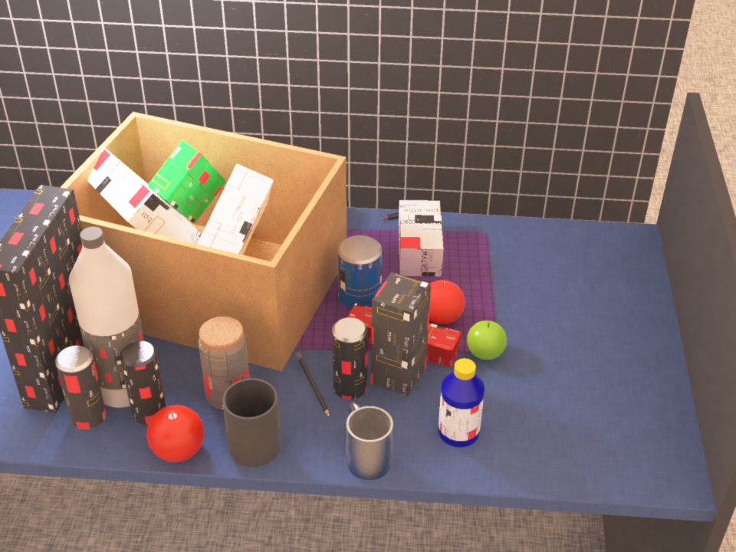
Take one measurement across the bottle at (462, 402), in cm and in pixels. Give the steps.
Real size ≈ 6.2 cm
Edge pixels: (440, 400), (482, 405)
Size in the image = √((482 - 440)² + (405 - 400)²) = 42 px
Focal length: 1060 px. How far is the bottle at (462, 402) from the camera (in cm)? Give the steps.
Distance from the camera = focal length · real size / size in the image = 1060 · 6.2 / 42 = 156.5 cm
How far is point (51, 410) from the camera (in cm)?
163.3
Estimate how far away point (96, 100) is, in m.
2.130
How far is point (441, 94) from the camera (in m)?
2.058
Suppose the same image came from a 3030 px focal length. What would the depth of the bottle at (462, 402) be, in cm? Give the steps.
Distance from the camera = focal length · real size / size in the image = 3030 · 6.2 / 42 = 447.3 cm
